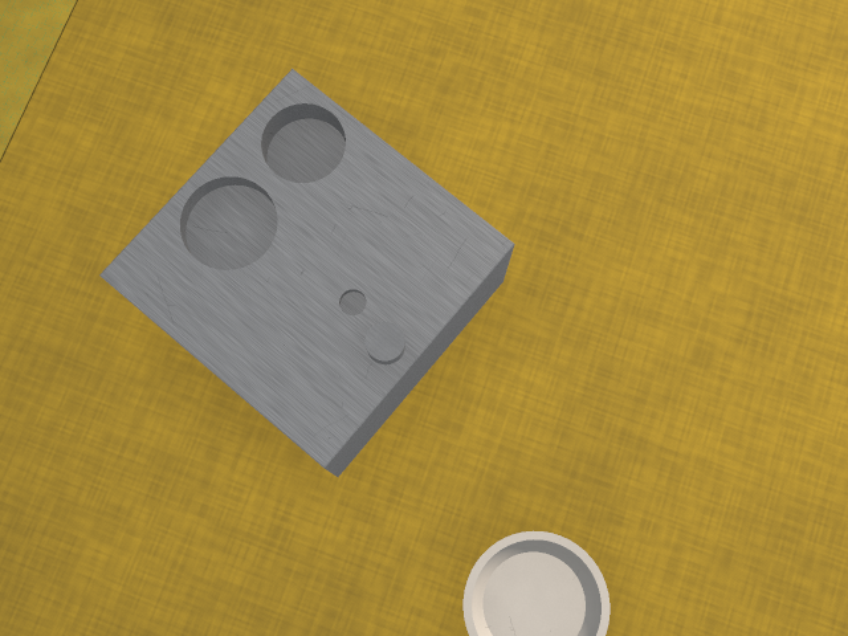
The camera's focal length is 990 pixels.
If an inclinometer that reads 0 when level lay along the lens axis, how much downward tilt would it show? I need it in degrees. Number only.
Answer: 78
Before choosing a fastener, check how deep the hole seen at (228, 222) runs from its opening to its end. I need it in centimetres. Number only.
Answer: 1.1
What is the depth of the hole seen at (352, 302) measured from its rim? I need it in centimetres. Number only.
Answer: 0.4
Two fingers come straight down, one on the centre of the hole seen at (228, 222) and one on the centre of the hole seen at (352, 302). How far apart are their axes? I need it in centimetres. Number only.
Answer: 6.7
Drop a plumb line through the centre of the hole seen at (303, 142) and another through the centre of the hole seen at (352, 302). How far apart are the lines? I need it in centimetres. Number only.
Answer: 7.8
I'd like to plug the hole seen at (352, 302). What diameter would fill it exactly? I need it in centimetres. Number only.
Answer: 1.2
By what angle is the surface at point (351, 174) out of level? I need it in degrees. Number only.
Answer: 0
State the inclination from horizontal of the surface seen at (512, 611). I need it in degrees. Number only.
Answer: 0
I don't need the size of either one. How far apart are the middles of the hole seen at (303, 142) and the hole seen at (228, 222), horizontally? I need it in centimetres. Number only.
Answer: 5.0
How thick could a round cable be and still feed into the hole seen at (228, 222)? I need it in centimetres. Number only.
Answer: 4.4
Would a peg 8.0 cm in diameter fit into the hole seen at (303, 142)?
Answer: No
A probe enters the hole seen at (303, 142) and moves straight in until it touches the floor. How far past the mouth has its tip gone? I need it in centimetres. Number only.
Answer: 1.7
